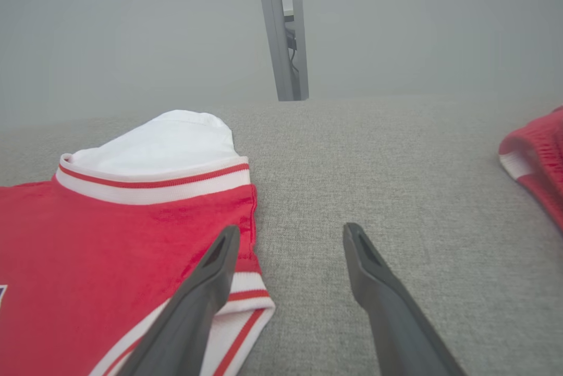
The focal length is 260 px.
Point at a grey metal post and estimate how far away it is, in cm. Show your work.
Pixel: (282, 51)
Opposite edges: (270, 51), (306, 48)
Size in pixels = sqrt((306 - 270)**2 + (51 - 48)**2) = 36 px
Actual size ~ 7.1 cm
Distance = focal length * actual size / size in pixels = 260 * 7.1 / 36 = 51.3 cm
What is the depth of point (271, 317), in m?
0.11
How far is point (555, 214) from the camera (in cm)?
13.0
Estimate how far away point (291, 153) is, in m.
0.20
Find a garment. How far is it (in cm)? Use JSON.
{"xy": [84, 235], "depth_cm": 15.3}
